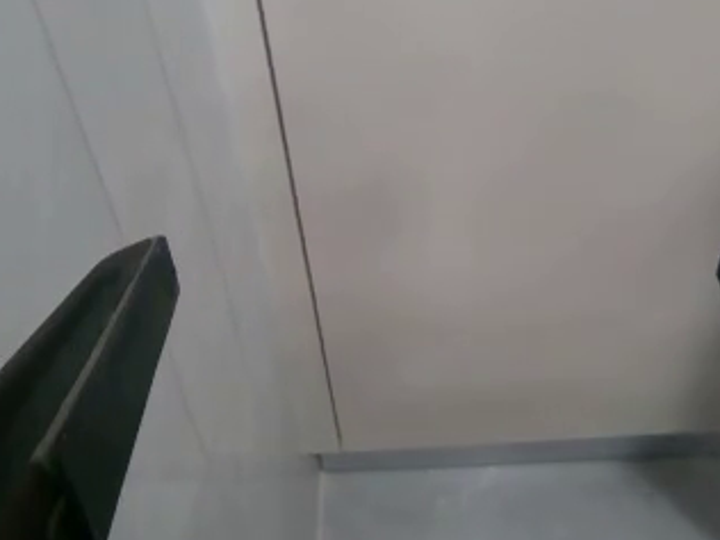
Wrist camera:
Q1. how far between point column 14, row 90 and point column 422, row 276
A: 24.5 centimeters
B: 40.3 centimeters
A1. B

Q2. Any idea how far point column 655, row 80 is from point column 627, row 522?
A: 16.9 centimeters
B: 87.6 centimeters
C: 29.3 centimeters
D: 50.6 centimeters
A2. D

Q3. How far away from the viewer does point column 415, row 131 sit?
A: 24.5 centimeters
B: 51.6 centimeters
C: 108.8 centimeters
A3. B

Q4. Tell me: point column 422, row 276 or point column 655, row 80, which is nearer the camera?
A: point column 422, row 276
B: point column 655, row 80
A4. B

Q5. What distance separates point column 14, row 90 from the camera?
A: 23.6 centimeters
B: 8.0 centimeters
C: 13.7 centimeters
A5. A

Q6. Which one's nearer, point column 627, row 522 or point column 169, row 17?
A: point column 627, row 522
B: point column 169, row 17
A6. B

